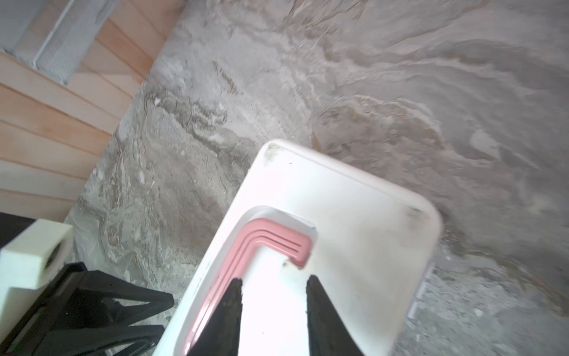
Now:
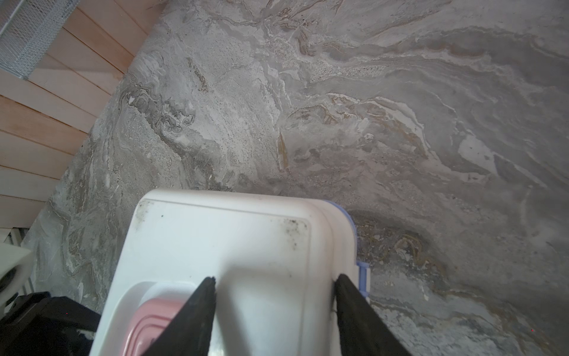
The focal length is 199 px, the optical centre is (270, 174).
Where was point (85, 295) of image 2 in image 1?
[133, 280]
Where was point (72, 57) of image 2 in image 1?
[96, 61]
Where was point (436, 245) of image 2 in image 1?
[455, 217]
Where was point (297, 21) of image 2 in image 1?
[320, 30]
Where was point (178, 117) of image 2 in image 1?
[209, 117]
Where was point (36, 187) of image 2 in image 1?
[62, 186]
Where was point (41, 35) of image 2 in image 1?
[77, 41]
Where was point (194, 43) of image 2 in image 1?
[219, 48]
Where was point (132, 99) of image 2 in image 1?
[157, 100]
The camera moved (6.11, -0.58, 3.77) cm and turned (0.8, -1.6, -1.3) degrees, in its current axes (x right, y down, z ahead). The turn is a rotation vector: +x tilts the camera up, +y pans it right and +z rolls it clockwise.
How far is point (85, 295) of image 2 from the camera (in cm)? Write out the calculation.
Match in image 1: (133, 280)
Lens distortion: small, but non-square pixels can throw off triangulation
Depth ≈ 32.5 cm
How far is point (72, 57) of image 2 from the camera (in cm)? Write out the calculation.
Match in image 1: (96, 61)
Lens distortion: small, but non-square pixels can throw off triangulation
Depth ≈ 48.6 cm
